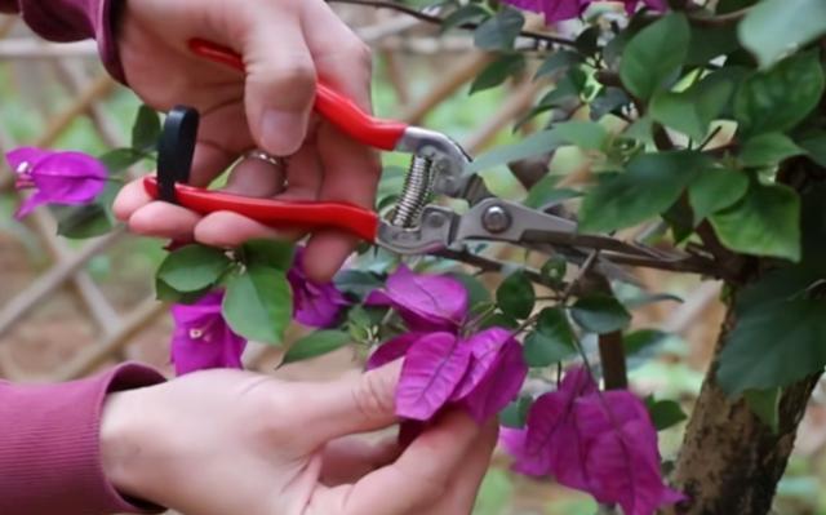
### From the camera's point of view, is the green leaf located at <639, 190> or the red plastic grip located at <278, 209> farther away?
the red plastic grip

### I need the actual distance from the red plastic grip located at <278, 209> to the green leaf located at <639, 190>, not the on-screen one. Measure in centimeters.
18cm

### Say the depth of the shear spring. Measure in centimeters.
80cm

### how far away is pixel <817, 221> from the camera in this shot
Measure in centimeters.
71cm

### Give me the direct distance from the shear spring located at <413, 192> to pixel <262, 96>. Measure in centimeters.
7cm

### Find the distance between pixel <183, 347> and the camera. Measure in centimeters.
81cm

